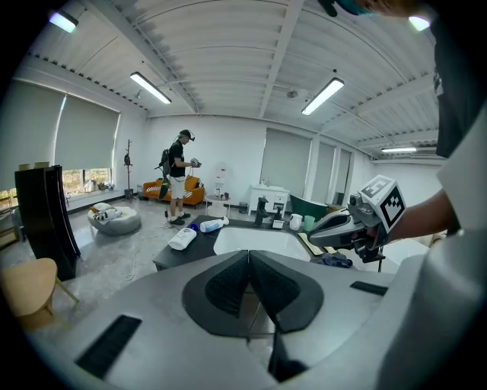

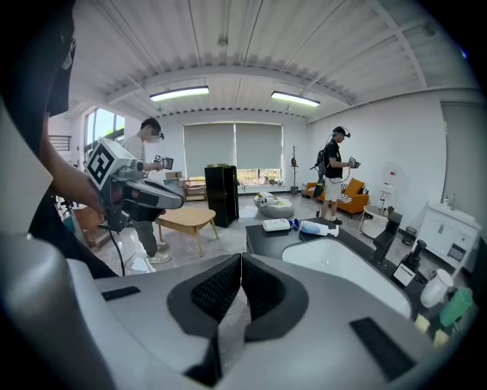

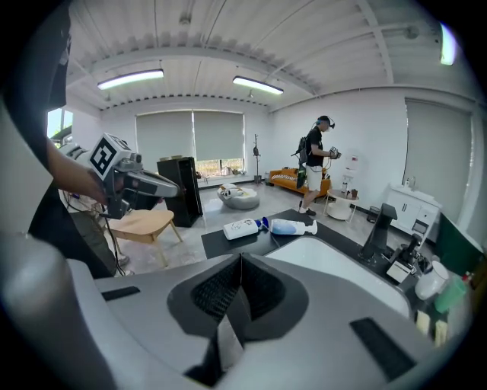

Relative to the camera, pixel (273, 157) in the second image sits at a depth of 12.9 feet.
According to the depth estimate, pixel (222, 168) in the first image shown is 10.0 feet from the camera.
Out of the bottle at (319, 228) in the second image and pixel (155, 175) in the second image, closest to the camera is the bottle at (319, 228) in the second image.
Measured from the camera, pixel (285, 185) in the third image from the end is 11.7 feet away.
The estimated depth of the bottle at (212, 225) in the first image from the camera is 1.8 feet.
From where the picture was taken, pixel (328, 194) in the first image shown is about 12.0 feet away.
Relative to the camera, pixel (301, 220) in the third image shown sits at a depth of 1.6 feet.
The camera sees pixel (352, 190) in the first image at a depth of 11.4 feet.
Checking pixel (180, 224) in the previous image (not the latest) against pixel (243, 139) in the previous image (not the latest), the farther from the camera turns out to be pixel (243, 139) in the previous image (not the latest).
